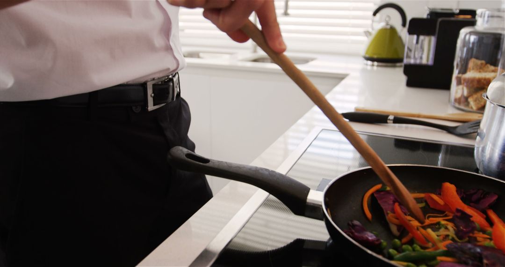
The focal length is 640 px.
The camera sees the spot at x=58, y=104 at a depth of 92.2 cm.
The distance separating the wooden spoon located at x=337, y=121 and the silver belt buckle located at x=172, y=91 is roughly 40.5 cm.
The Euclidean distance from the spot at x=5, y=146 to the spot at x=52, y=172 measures 7.8 cm.
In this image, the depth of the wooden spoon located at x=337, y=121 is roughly 70.0 cm.
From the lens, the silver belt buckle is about 103.5 cm away.
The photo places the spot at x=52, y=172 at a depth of 95.8 cm.
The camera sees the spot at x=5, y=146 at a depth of 95.3 cm.
